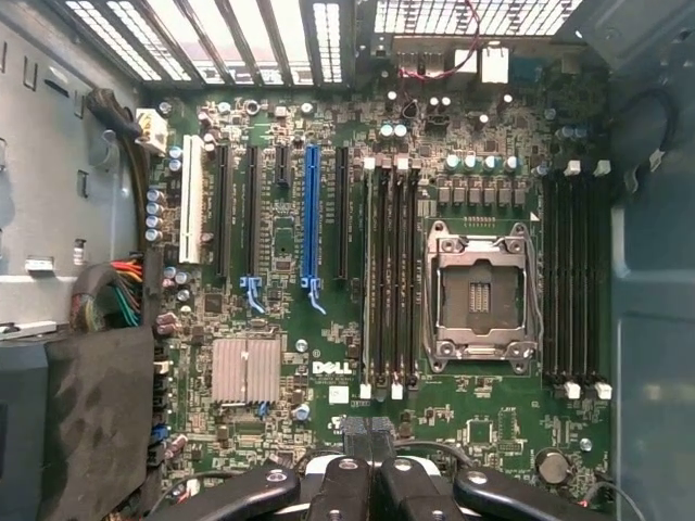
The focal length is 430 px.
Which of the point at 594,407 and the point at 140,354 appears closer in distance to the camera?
the point at 140,354

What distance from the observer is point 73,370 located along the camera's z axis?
0.635 ft

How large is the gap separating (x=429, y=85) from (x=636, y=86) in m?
0.130

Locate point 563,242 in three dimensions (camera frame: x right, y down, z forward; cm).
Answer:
(14.9, -1.6, 29.3)

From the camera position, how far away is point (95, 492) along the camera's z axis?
0.698 ft

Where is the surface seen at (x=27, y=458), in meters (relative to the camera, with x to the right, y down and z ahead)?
(-0.130, 0.079, 0.173)

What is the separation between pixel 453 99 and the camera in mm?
301

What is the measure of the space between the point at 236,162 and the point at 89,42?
10.6 centimetres

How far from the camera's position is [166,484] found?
289 millimetres

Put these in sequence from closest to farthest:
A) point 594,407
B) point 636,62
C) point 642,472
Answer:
point 636,62, point 642,472, point 594,407

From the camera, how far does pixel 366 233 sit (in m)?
0.280

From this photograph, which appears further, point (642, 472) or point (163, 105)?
point (163, 105)

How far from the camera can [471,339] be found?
289 mm

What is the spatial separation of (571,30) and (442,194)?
12.4 cm

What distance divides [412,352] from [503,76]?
0.622 feet

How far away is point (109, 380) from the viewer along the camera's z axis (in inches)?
8.71

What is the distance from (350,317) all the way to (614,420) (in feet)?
0.631

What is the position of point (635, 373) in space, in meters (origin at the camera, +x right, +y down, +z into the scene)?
(0.184, 0.069, 0.269)

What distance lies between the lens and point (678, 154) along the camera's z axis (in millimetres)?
240

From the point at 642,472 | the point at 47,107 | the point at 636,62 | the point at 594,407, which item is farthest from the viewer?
the point at 594,407

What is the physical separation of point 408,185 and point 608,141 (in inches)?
5.71

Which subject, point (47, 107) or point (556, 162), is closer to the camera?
point (47, 107)

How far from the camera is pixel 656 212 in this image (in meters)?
0.258
